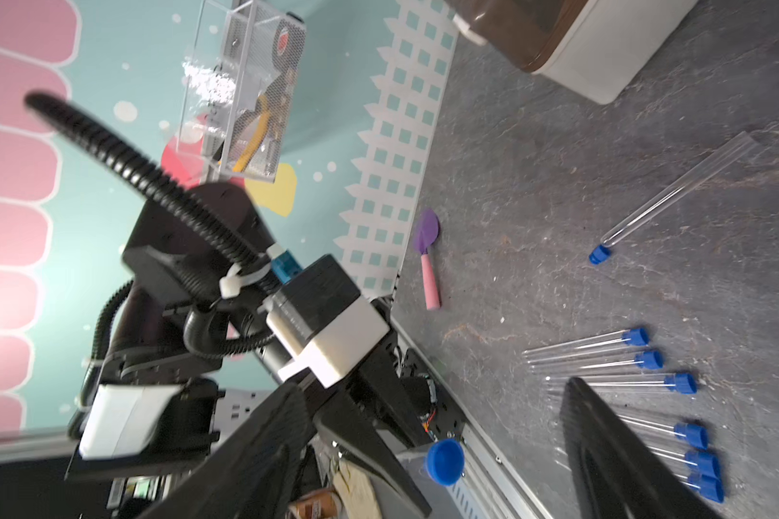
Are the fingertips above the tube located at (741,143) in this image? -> no
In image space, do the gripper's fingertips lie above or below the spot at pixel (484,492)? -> above
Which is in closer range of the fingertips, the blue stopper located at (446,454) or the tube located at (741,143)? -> the blue stopper
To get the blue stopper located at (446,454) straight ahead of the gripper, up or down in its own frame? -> down
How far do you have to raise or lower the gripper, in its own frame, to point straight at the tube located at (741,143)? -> 23 mm up
